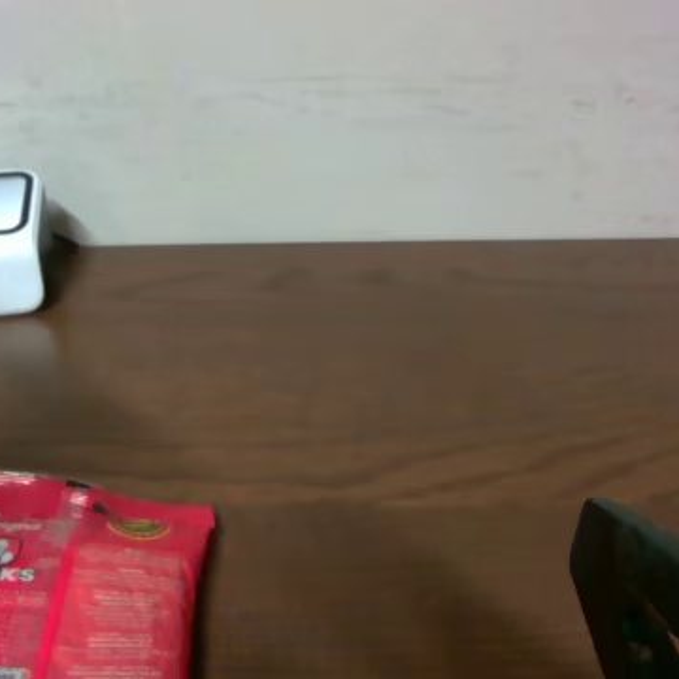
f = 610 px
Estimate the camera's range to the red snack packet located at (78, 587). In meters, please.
Roughly 0.237 meters
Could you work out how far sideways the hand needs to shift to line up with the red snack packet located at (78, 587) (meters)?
Left 0.069 meters
